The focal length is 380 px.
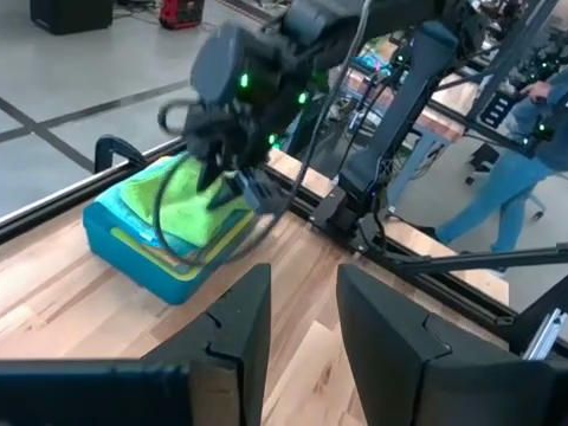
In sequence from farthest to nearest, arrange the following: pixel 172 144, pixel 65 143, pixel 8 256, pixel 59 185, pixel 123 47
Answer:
pixel 123 47 → pixel 65 143 → pixel 59 185 → pixel 172 144 → pixel 8 256

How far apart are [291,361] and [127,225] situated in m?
0.288

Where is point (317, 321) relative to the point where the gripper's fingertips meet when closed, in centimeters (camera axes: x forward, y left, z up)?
(48.1, -4.4, -14.7)

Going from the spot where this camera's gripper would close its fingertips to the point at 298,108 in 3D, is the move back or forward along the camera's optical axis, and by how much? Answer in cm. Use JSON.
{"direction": "forward", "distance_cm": 27.4}

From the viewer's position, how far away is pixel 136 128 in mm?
2342

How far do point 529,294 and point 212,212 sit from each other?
221.9 centimetres

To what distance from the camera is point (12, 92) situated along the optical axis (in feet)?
7.234

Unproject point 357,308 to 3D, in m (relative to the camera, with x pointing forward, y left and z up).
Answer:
(0.087, -0.017, -0.022)

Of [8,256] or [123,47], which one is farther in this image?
[123,47]

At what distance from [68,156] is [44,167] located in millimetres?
143

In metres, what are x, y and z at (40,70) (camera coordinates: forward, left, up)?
(2.497, 1.622, 0.950)

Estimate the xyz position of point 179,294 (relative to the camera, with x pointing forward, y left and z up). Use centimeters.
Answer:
(51.0, 14.1, -10.9)

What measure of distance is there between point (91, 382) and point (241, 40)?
360 millimetres

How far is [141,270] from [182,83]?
9.202ft

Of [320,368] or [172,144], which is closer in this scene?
[320,368]

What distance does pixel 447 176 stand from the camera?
3.038 metres

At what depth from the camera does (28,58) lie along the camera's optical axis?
2.547 meters

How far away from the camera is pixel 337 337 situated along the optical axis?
0.578 m

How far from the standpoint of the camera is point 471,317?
0.698 metres

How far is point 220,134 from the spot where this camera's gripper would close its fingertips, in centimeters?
31.1

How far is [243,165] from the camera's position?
42.6 centimetres

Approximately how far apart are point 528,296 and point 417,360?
8.213 feet

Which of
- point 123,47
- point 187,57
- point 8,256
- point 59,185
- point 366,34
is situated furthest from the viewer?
point 187,57

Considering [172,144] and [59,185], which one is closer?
[172,144]

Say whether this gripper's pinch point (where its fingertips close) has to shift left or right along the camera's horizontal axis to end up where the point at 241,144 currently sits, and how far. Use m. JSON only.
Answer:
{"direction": "left", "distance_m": 0.052}

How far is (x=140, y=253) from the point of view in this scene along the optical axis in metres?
0.501

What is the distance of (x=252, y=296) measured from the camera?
82mm
